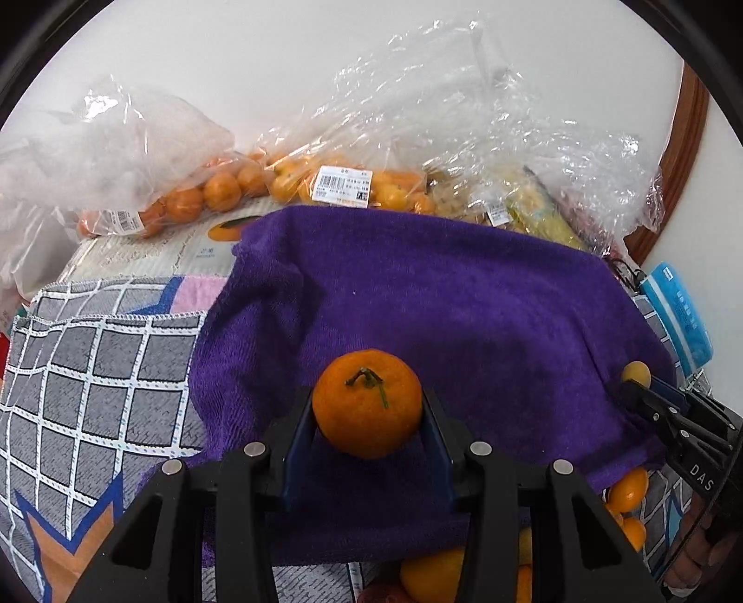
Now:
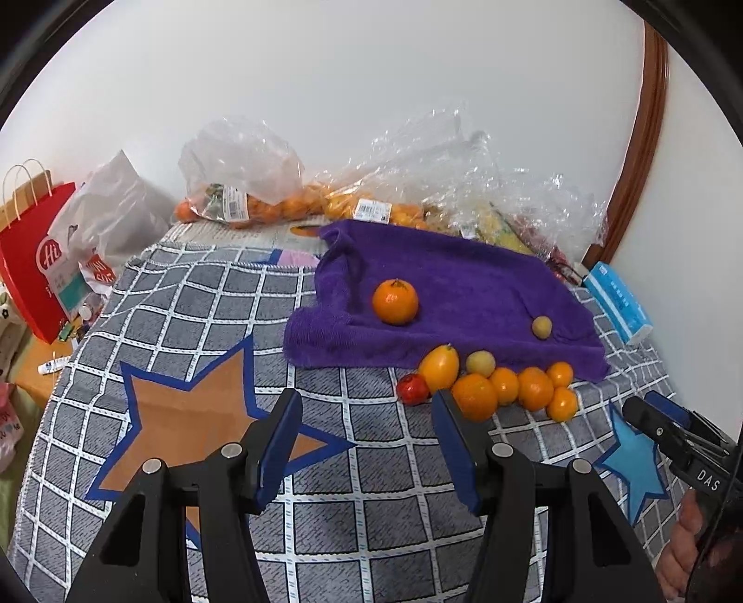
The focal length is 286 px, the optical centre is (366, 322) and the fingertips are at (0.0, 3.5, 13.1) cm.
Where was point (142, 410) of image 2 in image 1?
out of view
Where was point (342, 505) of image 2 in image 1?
out of view
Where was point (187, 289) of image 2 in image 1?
[52, 377]
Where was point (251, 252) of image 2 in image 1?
[137, 290]
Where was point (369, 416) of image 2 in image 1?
out of view
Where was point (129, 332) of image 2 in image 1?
[12, 446]
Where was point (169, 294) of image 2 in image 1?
[38, 386]
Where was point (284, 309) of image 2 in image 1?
[163, 422]
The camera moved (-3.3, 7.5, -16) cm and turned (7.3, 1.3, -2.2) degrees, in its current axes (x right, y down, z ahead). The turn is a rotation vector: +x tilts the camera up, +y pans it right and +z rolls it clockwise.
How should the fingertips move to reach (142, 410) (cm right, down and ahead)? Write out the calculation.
Match in image 1: out of view, so can't triangulate
Estimated depth ≈ 15.8 cm
Right of the camera ≈ -16.8 cm
Down from the camera ≈ 6.6 cm
Offset = (right, down, depth) - fingertips = (-16.8, 6.6, 15.8) - (0.0, 3.5, 13.1) = (-16.8, 3.1, 2.7) cm
Between the fingers? no
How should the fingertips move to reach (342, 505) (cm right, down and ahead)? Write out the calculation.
Match in image 1: out of view, so can't triangulate
Estimated depth ≈ 14.6 cm
Right of the camera ≈ -1.5 cm
Down from the camera ≈ 11.0 cm
Offset = (right, down, depth) - fingertips = (-1.5, 11.0, 14.6) - (0.0, 3.5, 13.1) = (-1.5, 7.5, 1.5) cm
Between the fingers? no
